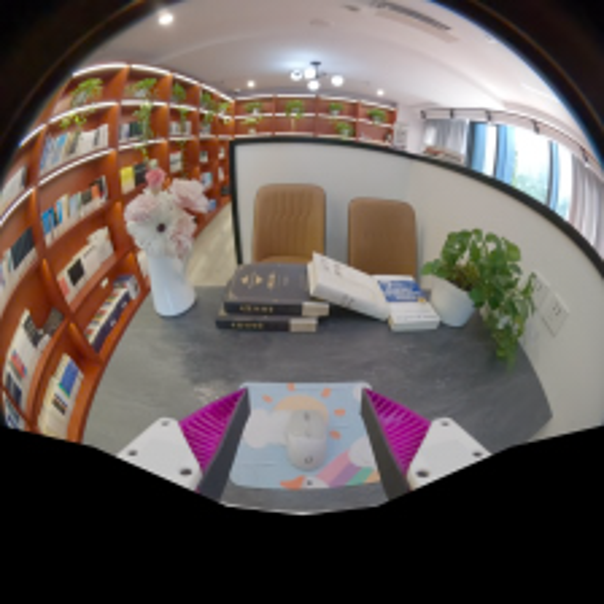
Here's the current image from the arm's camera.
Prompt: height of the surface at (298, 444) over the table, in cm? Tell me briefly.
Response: Measured up from the table, the surface at (298, 444) is at 3.7 cm.

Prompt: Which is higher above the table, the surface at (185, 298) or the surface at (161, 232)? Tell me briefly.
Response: Of the surface at (185, 298) and the surface at (161, 232), the surface at (161, 232) is higher.

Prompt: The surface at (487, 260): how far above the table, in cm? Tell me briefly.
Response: Relative to the table, the height of the surface at (487, 260) is 23.6 cm.

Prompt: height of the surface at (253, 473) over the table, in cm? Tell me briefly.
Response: The surface at (253, 473) is 0.0 cm above the table.

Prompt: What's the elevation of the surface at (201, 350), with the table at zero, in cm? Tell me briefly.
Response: The surface at (201, 350) is 0.0 cm above the table.

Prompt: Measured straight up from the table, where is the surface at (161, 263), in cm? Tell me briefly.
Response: Measured up from the table, the surface at (161, 263) is at 14.7 cm.

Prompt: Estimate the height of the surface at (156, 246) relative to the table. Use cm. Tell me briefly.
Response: Measured up from the table, the surface at (156, 246) is at 21.4 cm.

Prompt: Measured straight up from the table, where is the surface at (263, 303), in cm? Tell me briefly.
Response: Measured up from the table, the surface at (263, 303) is at 6.2 cm.

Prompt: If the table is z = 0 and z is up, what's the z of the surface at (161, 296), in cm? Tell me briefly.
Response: Relative to the table, the height of the surface at (161, 296) is 6.0 cm.

